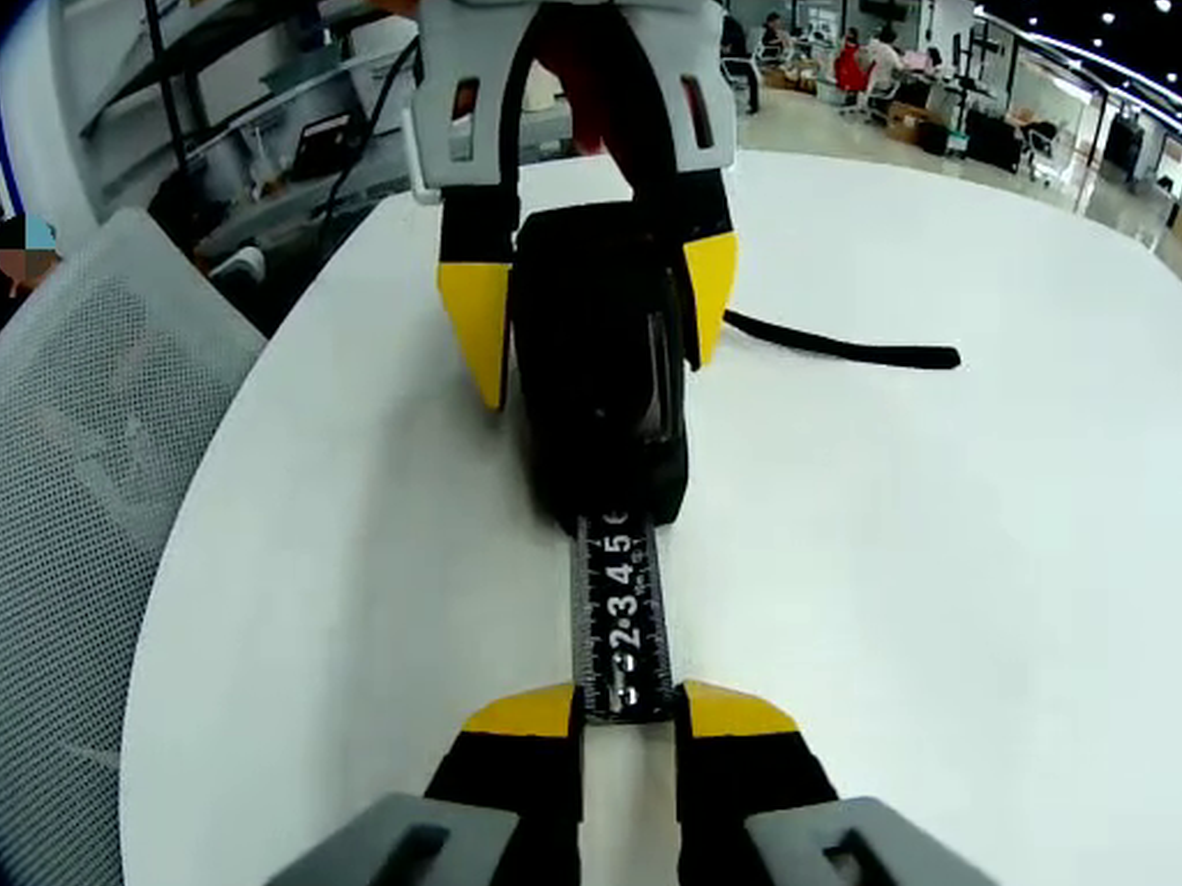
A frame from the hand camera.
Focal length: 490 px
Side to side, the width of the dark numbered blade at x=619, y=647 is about 1.0 inches.
